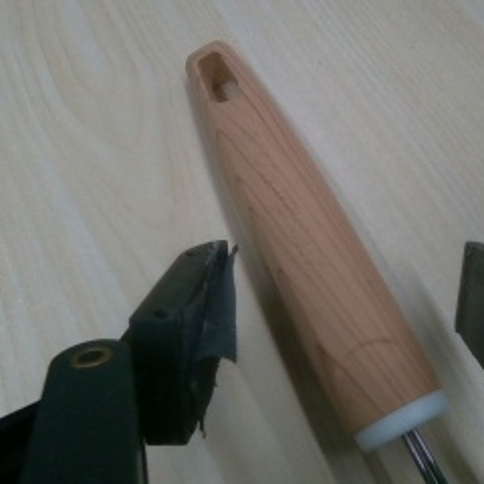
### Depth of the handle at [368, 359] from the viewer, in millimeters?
90 millimeters

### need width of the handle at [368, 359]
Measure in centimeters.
2.2 centimeters

